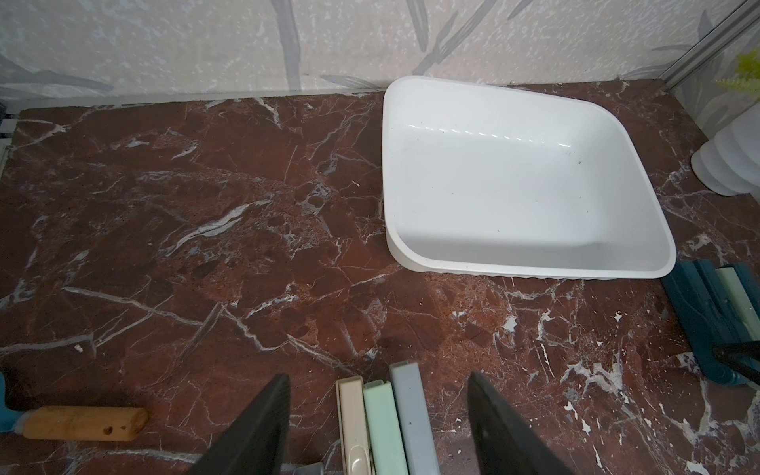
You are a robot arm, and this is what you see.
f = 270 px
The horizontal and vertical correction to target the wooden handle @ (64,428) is 25.2 cm left and 13.7 cm down.
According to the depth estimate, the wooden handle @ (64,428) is 21.3 cm from the camera.
